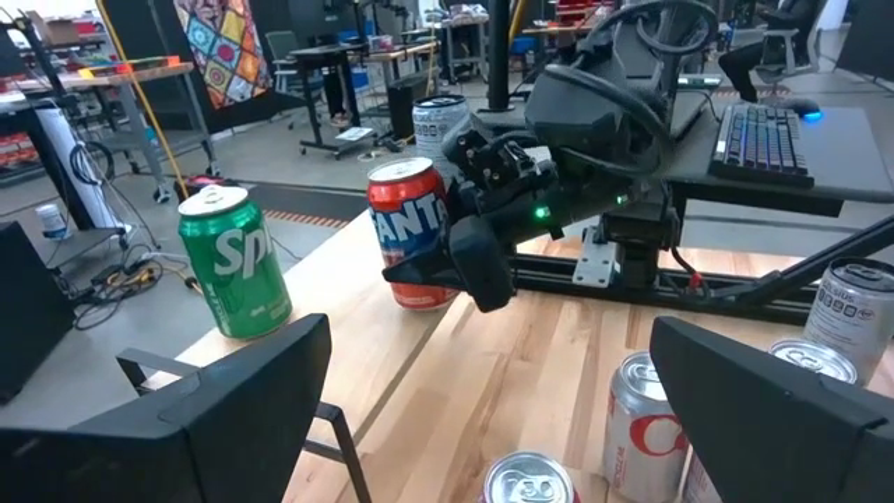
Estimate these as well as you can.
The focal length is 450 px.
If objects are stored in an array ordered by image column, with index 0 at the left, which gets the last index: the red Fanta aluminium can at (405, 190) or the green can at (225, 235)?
the red Fanta aluminium can
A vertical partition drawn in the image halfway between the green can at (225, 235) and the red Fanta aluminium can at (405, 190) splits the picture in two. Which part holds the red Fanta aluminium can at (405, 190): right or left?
right
